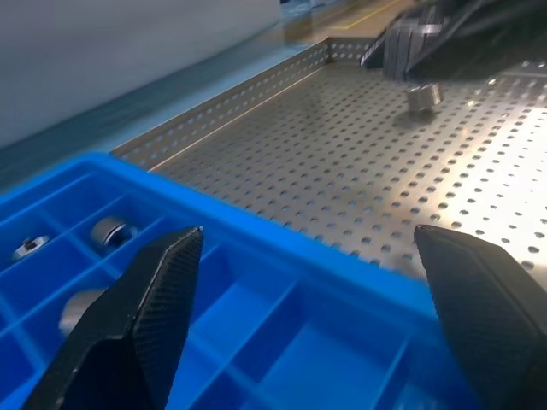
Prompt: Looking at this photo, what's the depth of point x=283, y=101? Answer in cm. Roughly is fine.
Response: 48

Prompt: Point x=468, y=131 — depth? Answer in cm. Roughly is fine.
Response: 32

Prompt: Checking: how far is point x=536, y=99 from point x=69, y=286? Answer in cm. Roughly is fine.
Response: 45

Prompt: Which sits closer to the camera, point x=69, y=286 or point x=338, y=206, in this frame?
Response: point x=69, y=286

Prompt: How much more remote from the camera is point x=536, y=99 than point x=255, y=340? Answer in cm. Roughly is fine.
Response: 19

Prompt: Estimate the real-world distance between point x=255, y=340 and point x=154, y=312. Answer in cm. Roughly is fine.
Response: 9

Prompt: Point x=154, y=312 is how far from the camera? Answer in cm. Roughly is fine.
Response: 7

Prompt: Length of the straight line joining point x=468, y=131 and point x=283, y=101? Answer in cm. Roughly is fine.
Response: 25

